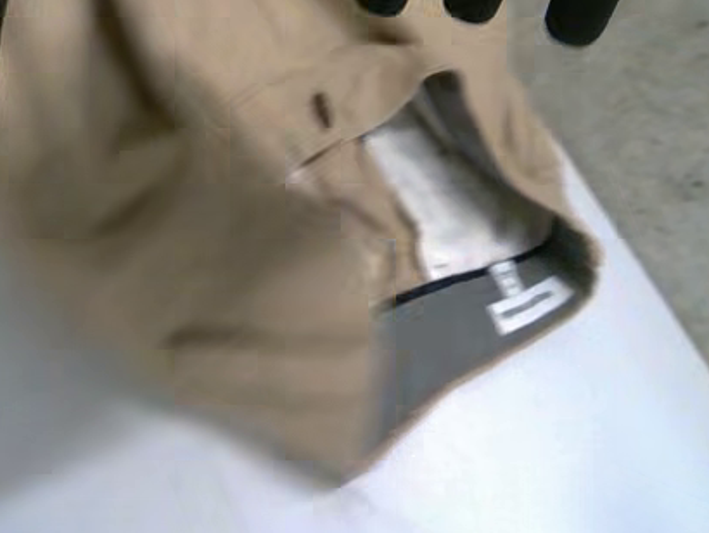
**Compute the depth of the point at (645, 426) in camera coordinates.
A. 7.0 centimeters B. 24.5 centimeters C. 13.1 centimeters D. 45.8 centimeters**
D. 45.8 centimeters

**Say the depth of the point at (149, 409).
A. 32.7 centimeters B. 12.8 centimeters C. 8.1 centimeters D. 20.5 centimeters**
D. 20.5 centimeters

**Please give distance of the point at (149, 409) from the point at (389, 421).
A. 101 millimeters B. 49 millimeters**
A. 101 millimeters

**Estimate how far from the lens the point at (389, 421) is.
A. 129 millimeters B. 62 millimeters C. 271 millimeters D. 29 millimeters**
C. 271 millimeters

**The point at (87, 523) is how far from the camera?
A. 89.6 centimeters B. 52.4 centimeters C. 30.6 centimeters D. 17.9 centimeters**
D. 17.9 centimeters

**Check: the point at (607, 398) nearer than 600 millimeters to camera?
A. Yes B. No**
A. Yes

